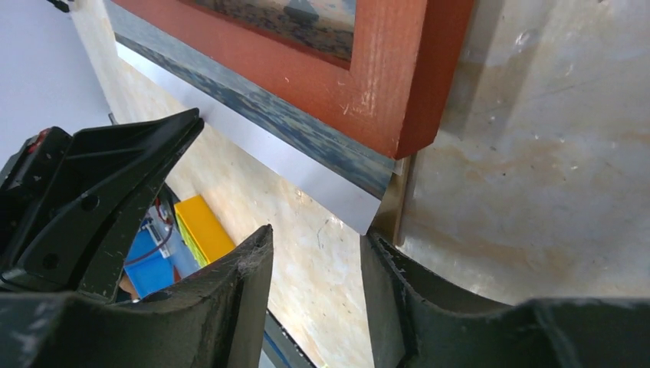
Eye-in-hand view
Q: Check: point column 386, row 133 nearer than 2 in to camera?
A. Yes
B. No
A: B
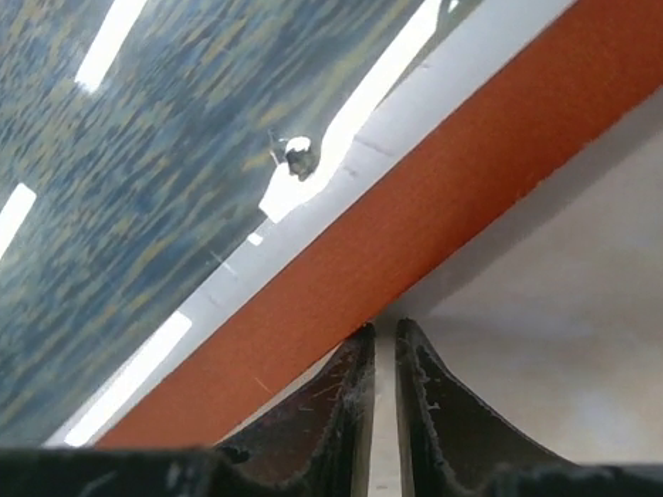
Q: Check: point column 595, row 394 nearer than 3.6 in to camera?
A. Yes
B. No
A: B
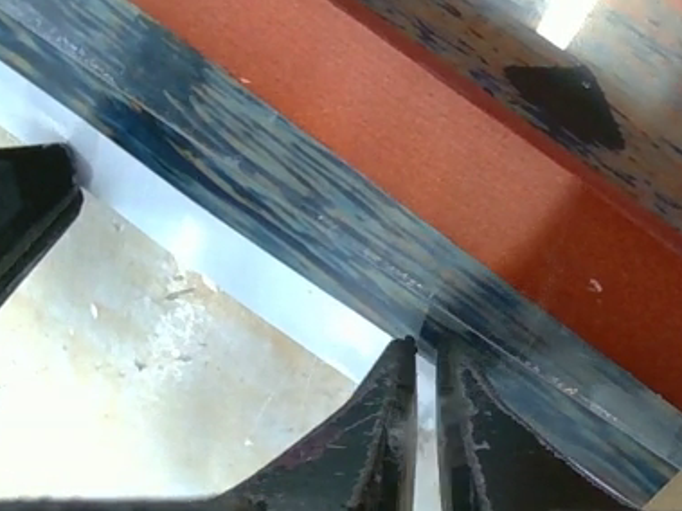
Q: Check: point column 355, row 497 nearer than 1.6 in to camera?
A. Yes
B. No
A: B
